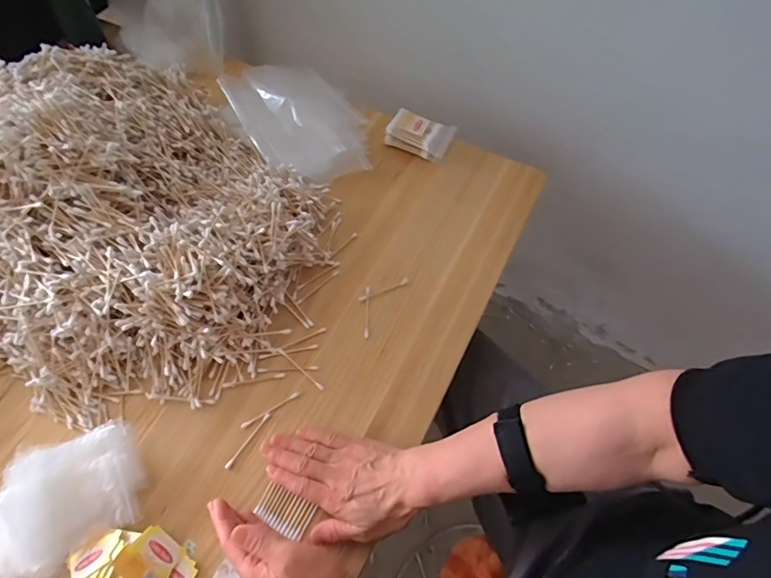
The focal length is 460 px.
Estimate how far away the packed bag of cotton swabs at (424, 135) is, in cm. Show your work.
Opposite edges: (388, 124), (449, 147)
Physical size ≈ 9.2 cm
Apparent size = √((449 − 388)² + (147 − 124)²) = 65 px
Depth = focal length × physical size / apparent size = 460 × 9.2 / 65 = 65.1 cm
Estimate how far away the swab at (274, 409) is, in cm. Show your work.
Opposite edges: (241, 428), (300, 392)
Physical size ≈ 7.5 cm
Apparent size = √((300 − 241)² + (428 − 392)²) = 69 px
Depth = focal length × physical size / apparent size = 460 × 7.5 / 69 = 50.0 cm
